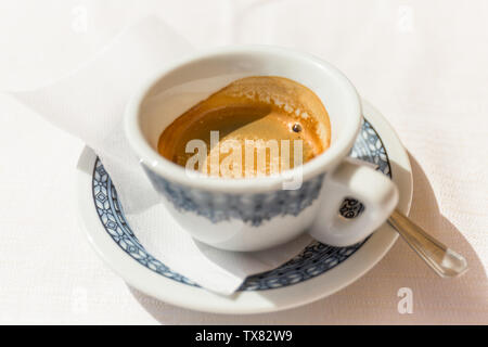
Question: What is the distance between the camera and the white napkin at pixel (x=106, y=137)? I need it in centimeters.
Answer: 28.4 cm.

Question: What is the distance between the camera and the metal spoon at pixel (x=428, y=247)? I need it in centimeters.
Answer: 25.6 cm.

Question: What is the distance between the camera and the white saucer at pixel (x=260, y=286)? I need it in centimeters.
Answer: 24.4 cm.

